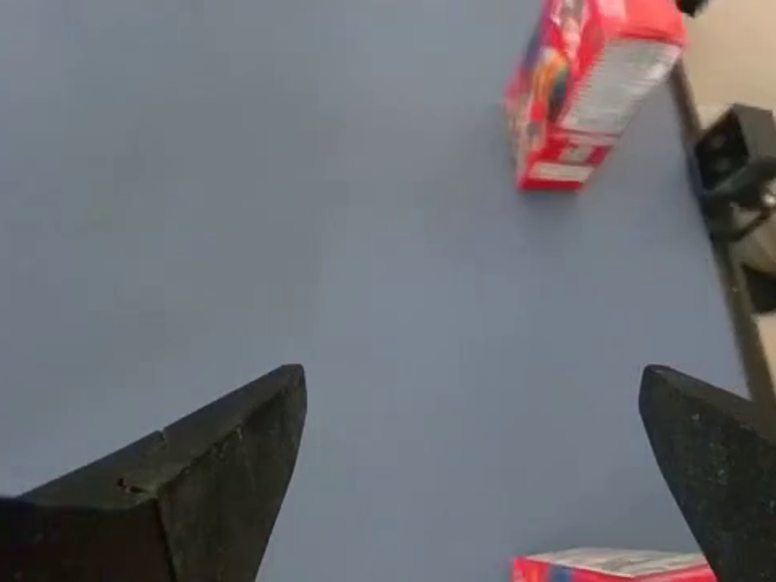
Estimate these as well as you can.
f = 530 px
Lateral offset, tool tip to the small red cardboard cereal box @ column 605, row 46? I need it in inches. 2.6 right
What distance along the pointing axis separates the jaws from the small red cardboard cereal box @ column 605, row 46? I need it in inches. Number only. 6.1
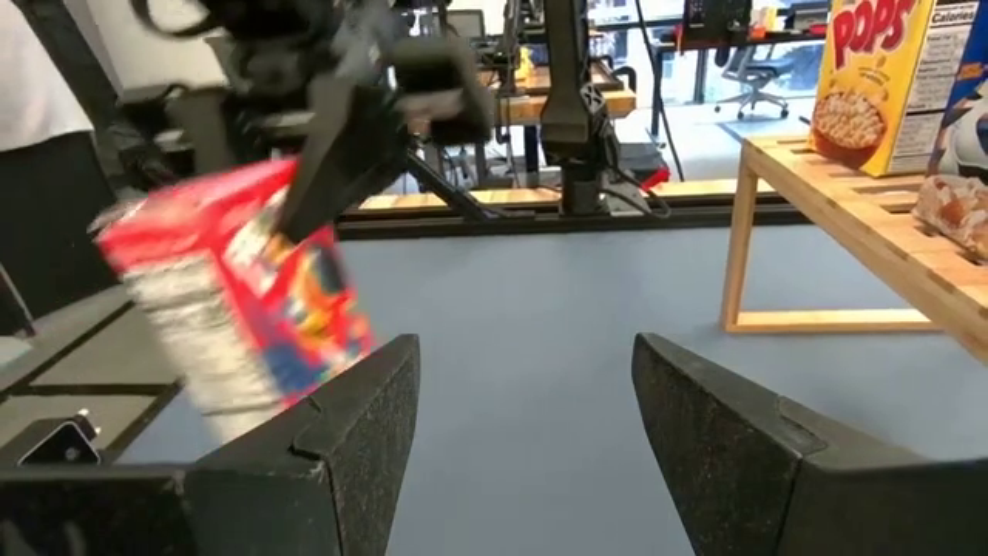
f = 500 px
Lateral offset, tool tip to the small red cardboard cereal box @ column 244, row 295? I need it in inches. 3.9 left
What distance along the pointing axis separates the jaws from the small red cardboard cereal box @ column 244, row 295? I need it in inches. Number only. 2.8
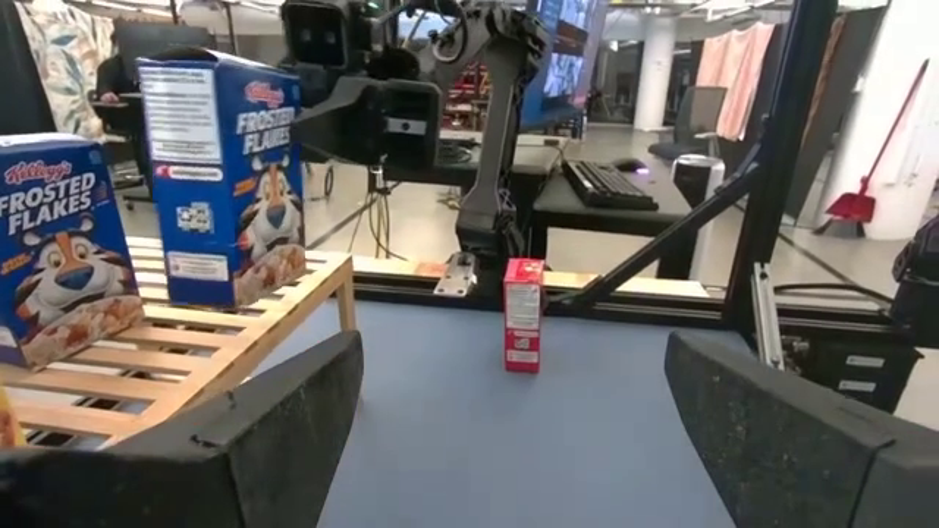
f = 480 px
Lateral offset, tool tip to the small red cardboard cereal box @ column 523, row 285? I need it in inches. 1.7 right
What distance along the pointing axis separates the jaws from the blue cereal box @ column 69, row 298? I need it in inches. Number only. 6.2
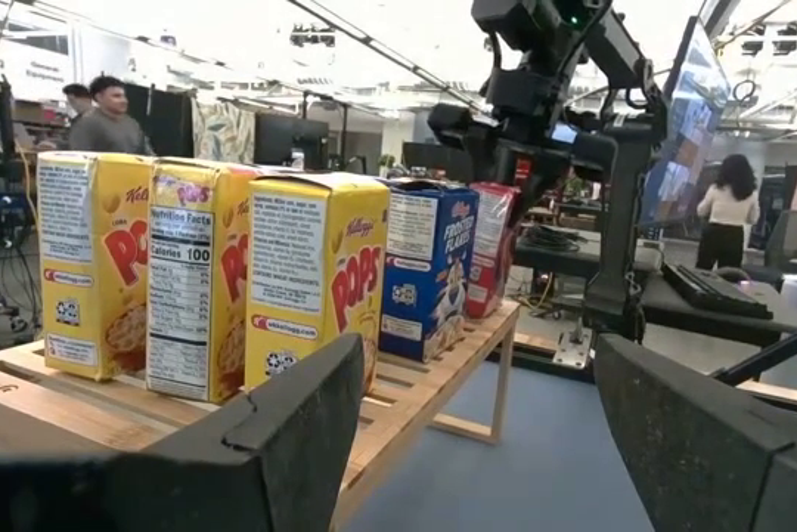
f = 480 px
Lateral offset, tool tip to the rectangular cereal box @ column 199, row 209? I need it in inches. 4.8 left
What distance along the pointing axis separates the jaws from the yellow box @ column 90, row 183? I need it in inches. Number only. 5.6
